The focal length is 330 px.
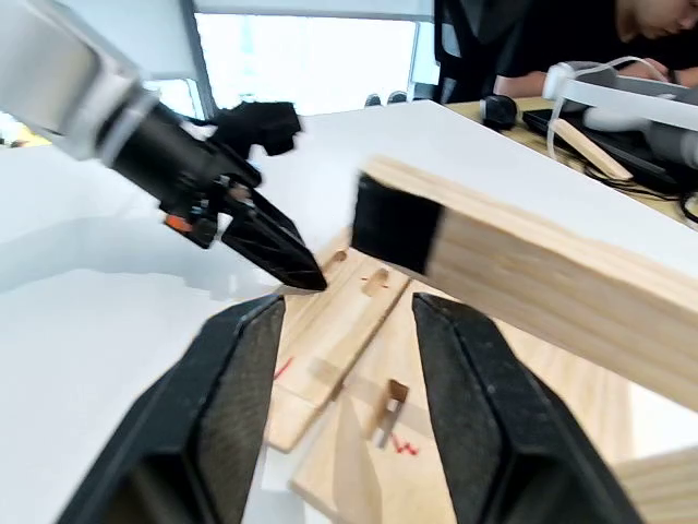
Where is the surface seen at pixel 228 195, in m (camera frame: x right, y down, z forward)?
(-0.074, -0.053, 0.203)

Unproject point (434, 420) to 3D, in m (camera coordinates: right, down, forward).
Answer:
(0.022, 0.035, 0.084)

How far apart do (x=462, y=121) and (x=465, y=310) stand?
58.6cm

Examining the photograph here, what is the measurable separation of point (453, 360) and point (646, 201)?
0.520 metres

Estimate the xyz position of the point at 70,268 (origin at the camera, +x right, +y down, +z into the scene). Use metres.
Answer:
(-0.217, -0.012, 0.258)

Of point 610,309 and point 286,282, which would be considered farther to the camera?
point 286,282

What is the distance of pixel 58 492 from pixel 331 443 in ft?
0.437

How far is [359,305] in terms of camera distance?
0.226 meters

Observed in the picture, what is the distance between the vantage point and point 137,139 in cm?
18.9

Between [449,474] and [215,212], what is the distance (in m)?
0.191

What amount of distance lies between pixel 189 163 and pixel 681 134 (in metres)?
0.573

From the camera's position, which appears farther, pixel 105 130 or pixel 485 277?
pixel 105 130

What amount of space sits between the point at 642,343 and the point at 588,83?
0.556m

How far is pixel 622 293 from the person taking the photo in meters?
0.085

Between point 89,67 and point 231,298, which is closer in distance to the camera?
point 89,67

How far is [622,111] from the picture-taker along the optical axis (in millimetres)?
457

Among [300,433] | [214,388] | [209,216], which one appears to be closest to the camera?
[214,388]

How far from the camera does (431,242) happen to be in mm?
105

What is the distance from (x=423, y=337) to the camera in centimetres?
9.4

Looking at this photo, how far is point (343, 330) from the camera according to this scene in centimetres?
21.0

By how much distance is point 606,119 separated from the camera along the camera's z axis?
0.488m

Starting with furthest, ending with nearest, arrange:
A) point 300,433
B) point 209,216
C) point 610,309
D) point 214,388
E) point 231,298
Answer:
point 231,298, point 209,216, point 300,433, point 610,309, point 214,388

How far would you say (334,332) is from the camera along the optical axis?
8.21 inches
